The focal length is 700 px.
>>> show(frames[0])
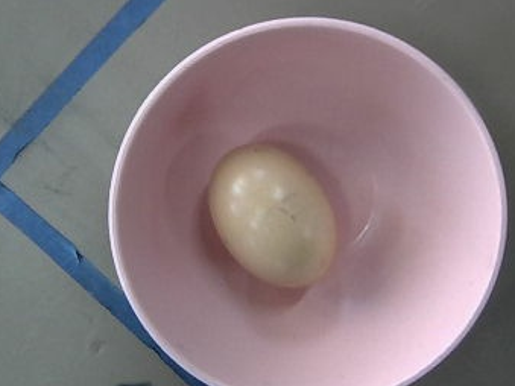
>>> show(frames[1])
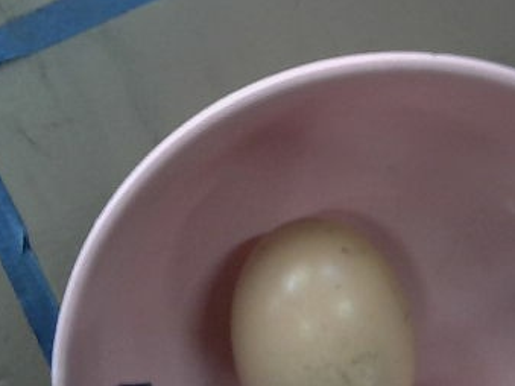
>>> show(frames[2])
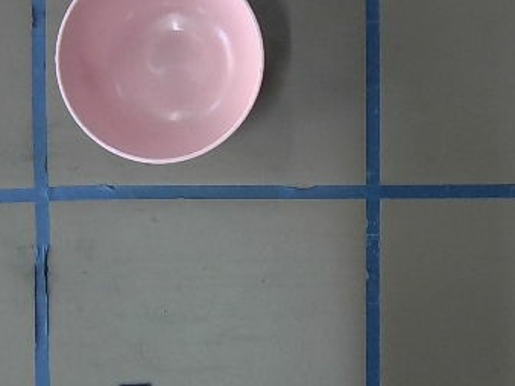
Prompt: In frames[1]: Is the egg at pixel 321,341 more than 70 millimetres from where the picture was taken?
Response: Yes.

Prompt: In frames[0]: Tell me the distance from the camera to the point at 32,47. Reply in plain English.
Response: Roughly 292 millimetres.

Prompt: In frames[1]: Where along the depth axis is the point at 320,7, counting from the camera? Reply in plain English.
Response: 176 millimetres.

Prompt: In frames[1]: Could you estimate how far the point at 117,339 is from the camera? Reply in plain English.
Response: The depth is 157 millimetres.

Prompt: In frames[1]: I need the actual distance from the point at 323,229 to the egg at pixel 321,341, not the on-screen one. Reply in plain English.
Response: ~25 millimetres

